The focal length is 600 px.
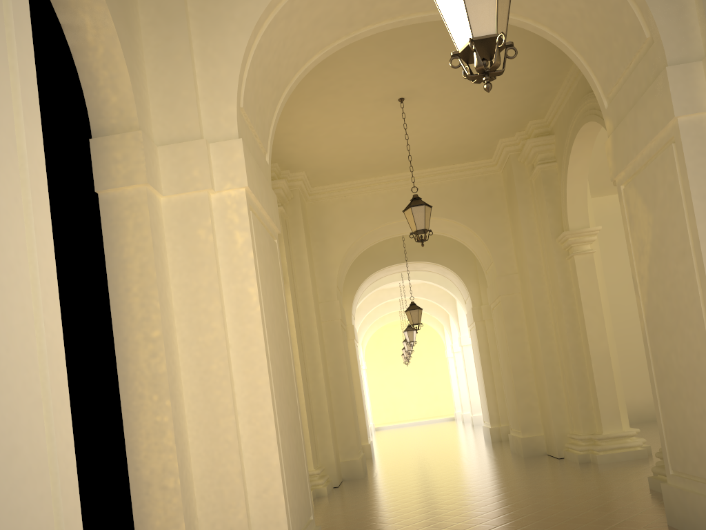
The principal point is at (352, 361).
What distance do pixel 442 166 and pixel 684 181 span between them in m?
9.00

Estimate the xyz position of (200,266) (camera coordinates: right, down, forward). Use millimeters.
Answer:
(-1264, -787, 5022)

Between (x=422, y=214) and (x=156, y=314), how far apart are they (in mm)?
6128

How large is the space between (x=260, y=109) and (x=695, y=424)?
5.01 metres

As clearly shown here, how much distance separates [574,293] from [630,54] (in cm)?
642

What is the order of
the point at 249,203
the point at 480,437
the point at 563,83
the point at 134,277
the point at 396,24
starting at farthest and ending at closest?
1. the point at 480,437
2. the point at 563,83
3. the point at 396,24
4. the point at 249,203
5. the point at 134,277

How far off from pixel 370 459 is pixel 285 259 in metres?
7.62

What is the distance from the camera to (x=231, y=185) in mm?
5114

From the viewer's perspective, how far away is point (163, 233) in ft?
16.5

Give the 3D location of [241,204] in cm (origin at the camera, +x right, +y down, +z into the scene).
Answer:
(-95, -133, 513)

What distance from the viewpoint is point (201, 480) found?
4.91 metres

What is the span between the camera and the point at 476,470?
12.0 metres

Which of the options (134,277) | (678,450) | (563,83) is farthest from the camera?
(563,83)

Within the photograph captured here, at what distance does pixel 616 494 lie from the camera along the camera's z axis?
26.0ft

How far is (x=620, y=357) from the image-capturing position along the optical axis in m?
17.5

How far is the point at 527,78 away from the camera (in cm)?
1004

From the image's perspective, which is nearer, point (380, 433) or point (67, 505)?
point (67, 505)

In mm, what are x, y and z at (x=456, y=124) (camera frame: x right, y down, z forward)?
(1947, -4471, 11407)

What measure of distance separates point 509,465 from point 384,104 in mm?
7207

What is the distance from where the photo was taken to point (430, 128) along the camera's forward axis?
449 inches

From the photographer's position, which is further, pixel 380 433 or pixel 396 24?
pixel 380 433

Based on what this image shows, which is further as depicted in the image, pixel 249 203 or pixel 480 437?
pixel 480 437

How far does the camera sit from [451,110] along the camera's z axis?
10793mm
